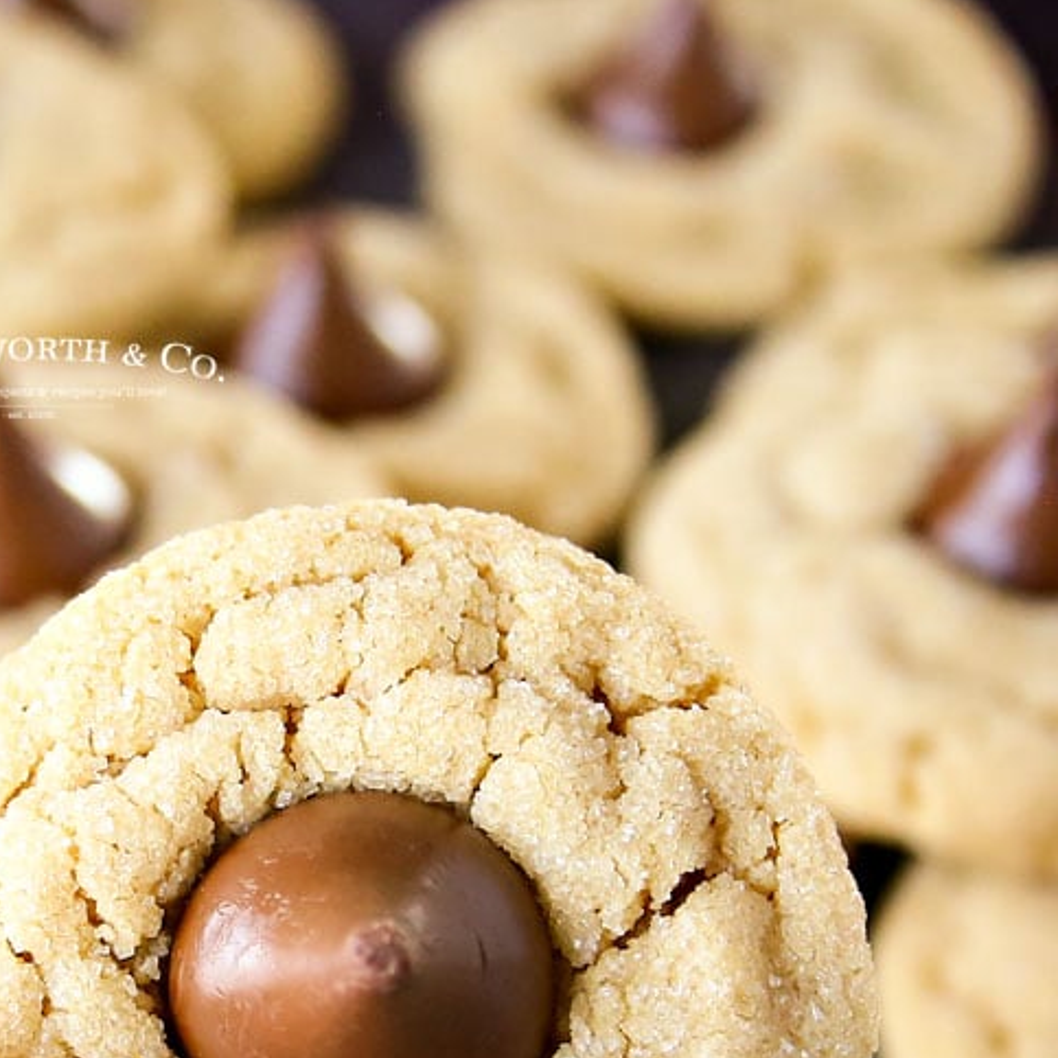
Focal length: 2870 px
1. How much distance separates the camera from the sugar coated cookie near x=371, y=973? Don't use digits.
sixteen centimetres
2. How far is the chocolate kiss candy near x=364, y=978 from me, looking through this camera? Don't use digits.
sixteen centimetres
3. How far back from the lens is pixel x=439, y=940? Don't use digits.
sixteen centimetres
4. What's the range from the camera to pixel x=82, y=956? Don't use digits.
seventeen centimetres
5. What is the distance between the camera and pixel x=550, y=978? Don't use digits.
seventeen centimetres
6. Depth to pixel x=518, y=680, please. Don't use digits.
eighteen centimetres
